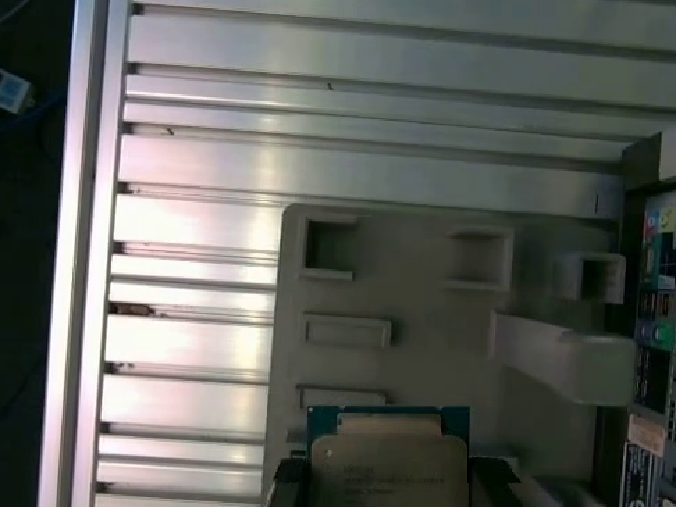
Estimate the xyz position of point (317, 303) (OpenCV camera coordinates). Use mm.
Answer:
(-13, 32, 355)

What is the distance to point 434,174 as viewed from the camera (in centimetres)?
36.5

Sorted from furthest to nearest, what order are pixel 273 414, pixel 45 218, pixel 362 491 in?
1. pixel 45 218
2. pixel 273 414
3. pixel 362 491

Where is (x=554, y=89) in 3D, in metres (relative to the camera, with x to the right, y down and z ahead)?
(0.145, -0.110, 0.368)

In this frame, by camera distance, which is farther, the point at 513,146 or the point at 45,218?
the point at 45,218

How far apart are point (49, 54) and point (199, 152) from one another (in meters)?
1.025

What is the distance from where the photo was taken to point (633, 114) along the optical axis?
36.8 centimetres

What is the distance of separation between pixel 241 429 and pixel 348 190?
0.172 m

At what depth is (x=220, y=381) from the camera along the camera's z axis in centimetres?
36.1

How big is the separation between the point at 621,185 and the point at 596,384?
197 millimetres

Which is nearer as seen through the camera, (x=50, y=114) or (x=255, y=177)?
(x=255, y=177)

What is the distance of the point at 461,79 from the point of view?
0.368m

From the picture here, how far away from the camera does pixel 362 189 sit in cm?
36.5

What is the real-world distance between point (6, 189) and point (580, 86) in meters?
1.171

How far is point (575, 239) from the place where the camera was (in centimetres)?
36.0

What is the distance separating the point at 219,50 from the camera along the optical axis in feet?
1.209

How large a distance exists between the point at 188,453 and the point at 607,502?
0.903ft

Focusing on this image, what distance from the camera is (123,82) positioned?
0.369 meters

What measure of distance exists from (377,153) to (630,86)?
7.01 inches

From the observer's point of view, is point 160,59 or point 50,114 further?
point 50,114

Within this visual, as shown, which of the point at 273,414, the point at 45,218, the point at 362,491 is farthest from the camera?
the point at 45,218

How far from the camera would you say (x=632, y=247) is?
1.136 feet

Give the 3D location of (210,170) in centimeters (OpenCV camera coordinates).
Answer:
(-8.3, -5.5, 36.6)
